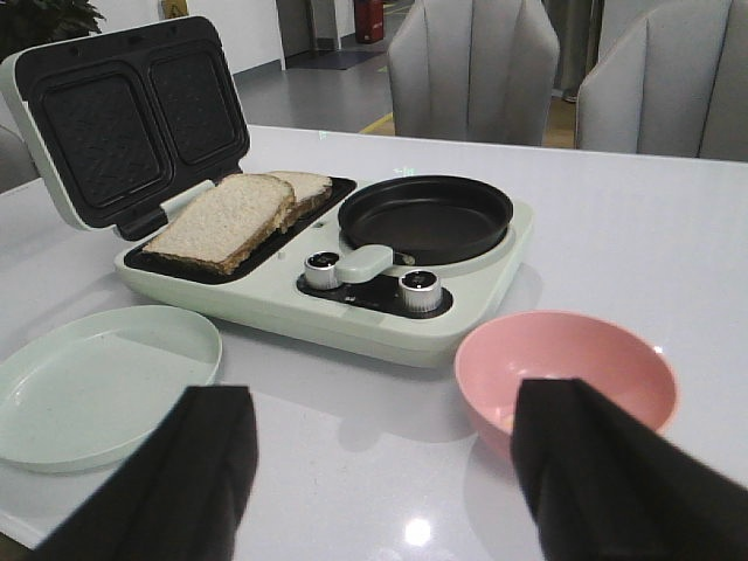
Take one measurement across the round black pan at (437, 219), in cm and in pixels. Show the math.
True span ≈ 15.7 cm
Edge pixels: (339, 220), (510, 220)
Span in the image = 510 - 339 = 171 px
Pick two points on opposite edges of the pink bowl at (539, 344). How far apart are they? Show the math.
True span ≈ 12.7 cm
Edge pixels: (463, 394), (662, 358)
Span in the image = √((662 - 463)² + (394 - 358)²) = 202 px
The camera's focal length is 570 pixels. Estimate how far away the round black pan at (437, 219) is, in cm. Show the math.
Depth = focal length · true span / span in the image = 570 · 15.7 / 171 = 52.3 cm
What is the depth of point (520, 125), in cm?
171.3
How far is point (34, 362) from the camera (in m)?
0.49
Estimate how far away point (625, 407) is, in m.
0.38
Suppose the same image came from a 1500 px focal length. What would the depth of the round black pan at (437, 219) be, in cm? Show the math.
Depth = focal length · true span / span in the image = 1500 · 15.7 / 171 = 137.7 cm
